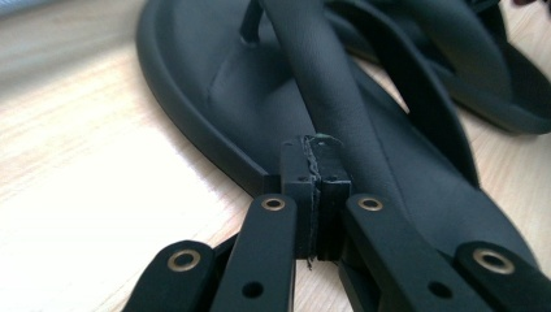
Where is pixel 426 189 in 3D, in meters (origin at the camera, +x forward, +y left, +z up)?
(0.164, -0.088, -0.019)

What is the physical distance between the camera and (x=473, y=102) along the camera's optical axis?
23.3 centimetres

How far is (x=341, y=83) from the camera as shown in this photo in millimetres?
117

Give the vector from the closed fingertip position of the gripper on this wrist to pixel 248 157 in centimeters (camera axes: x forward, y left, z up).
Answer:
(1.0, 2.1, 0.1)

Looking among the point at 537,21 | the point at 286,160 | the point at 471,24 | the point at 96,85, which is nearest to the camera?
the point at 286,160

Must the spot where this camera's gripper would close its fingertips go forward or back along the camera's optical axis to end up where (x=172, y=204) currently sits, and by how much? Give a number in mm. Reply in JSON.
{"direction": "forward", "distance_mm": 24}

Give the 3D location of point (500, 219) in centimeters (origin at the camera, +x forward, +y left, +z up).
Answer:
(17.0, -13.7, -3.8)

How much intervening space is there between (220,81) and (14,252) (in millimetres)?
114

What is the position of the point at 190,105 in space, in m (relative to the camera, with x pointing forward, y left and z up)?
(0.137, 0.042, 0.024)

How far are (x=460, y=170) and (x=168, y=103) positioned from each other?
17.2cm

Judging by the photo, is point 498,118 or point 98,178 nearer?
point 98,178

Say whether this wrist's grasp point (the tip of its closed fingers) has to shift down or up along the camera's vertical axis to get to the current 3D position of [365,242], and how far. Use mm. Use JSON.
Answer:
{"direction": "down", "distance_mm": 17}

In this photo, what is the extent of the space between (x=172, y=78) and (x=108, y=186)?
0.06 m

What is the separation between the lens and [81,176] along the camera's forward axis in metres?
0.13

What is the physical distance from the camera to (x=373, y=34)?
152 mm

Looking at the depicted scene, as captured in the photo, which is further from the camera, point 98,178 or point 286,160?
point 98,178

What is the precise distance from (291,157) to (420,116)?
0.363 ft

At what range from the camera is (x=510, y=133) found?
250 mm

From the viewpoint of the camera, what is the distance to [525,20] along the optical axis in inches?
13.85

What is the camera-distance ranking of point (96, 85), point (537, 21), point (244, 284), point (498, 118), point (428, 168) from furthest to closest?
point (537, 21) > point (498, 118) > point (428, 168) > point (96, 85) > point (244, 284)

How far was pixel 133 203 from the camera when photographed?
13.0 cm

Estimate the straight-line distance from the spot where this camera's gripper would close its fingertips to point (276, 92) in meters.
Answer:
0.06

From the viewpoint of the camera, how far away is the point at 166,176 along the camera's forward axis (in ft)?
0.46

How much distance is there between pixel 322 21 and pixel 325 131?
2.06 inches

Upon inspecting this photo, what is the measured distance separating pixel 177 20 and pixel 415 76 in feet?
0.44

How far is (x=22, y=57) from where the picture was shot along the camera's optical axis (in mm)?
138
